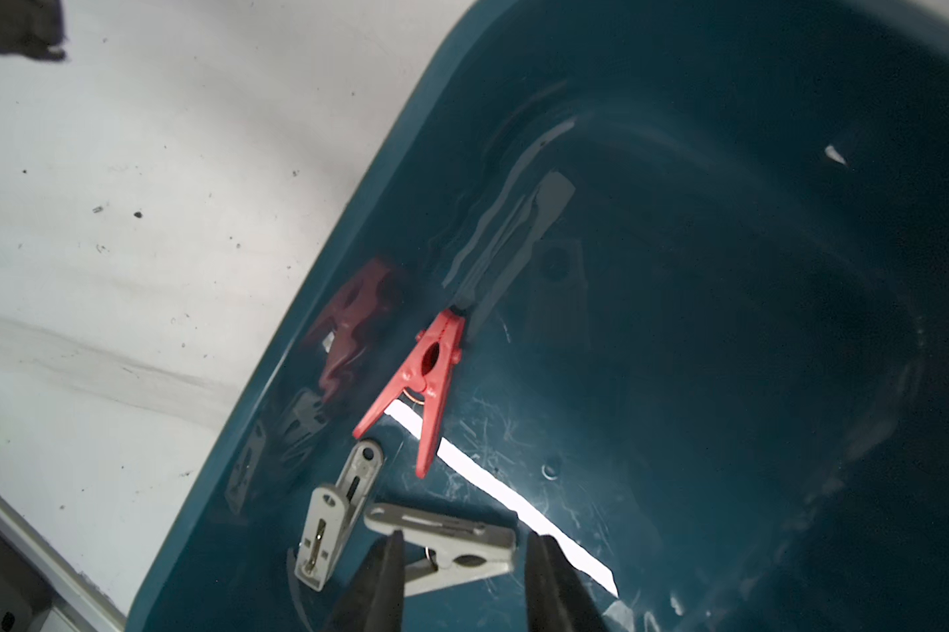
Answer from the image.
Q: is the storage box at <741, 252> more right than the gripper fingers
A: yes
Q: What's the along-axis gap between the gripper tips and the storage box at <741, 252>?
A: about 6.8 cm
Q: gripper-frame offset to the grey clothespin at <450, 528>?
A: left: 0.8 cm, down: 5.1 cm, forward: 4.8 cm
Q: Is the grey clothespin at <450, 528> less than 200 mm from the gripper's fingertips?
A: yes
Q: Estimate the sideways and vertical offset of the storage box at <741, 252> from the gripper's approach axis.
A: right: 8.2 cm, up: 4.0 cm
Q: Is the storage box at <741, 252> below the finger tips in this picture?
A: no
